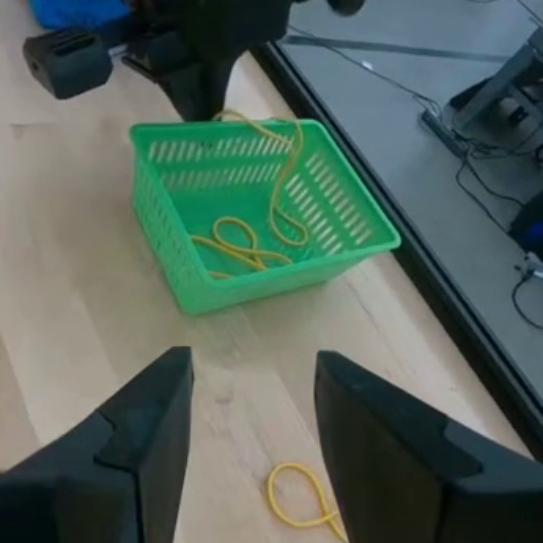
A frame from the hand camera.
alignment move for the green basket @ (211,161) in centimeters? Roughly is fine.
Slide 1 cm to the left and 1 cm up.
